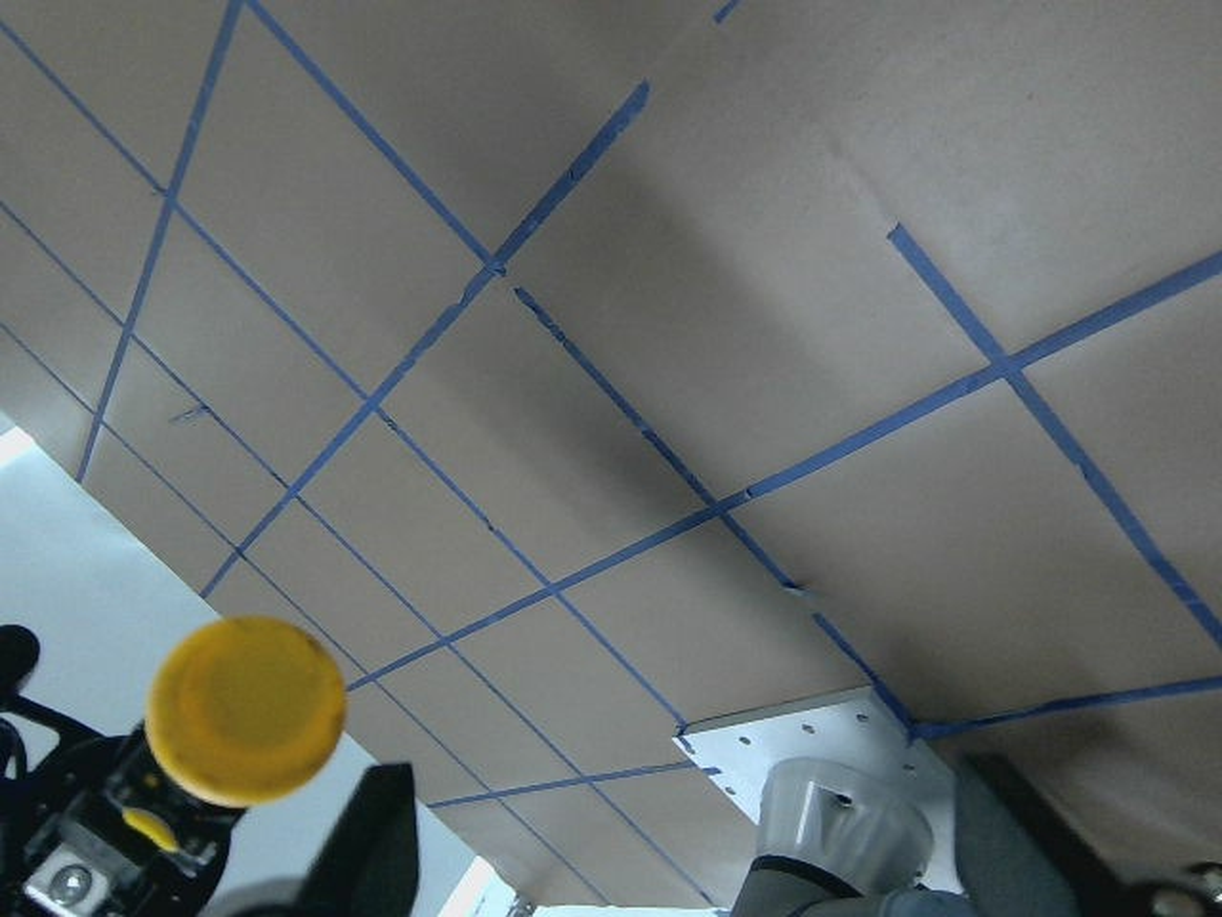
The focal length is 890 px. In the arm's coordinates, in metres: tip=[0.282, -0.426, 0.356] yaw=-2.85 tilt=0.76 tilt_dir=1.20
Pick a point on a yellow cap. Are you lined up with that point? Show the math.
Yellow cap: at (243, 717)
Spot straight below the gripper: (1036, 137)
Offset right in the picture ≈ -0.133 m
Offset up in the picture ≈ -0.067 m
Picture right, in the arm's axes = (cos(yaw), sin(yaw)) = (cos(-2.85), sin(-2.85)) = (-0.958, -0.287)
Picture up, in the arm's axes = (-sin(yaw), cos(yaw)) = (0.287, -0.958)
Move = offset right × picture right + offset up × picture up = -0.133 × (-0.958, -0.287) + (-0.067) × (0.287, -0.958) = (0.108, 0.102) m
Goal = tip + move = (0.282, -0.426) + (0.108, 0.102) = (0.390, -0.324) m
Length of the move = √(0.108² + 0.102²) = 0.149 m
Lined up (within 0.02 m)? 0.149 ≥ 0.02, so no
